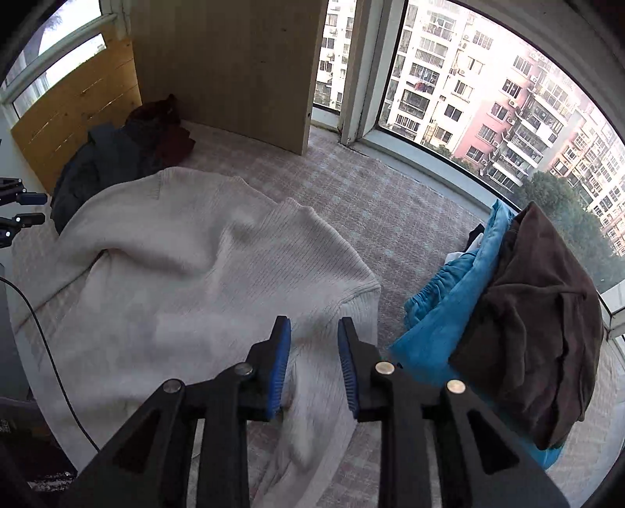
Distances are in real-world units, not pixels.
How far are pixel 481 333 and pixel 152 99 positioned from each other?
2.479 feet

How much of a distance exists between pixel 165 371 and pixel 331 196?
0.324 metres

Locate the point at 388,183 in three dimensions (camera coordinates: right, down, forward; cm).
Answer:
(12.4, -13.0, 37.4)

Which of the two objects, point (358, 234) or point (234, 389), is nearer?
point (234, 389)

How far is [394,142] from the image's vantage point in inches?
15.83

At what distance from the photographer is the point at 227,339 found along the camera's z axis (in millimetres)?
230

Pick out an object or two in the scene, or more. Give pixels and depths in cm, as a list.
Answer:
- cream ribbed sweater (203, 274): 26.8 cm

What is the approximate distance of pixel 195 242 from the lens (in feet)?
0.948

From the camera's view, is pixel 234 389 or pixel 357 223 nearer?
pixel 234 389

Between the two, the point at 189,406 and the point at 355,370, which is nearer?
the point at 189,406

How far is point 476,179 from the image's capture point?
14.58 inches

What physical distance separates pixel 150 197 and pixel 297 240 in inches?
10.21

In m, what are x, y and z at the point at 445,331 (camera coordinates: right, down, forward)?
(0.119, 0.064, 0.189)

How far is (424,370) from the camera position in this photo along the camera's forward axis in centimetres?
19.4

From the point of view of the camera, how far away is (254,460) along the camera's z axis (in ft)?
0.638

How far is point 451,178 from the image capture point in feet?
1.240

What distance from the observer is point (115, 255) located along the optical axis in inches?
10.58

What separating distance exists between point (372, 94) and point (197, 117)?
1.140 feet
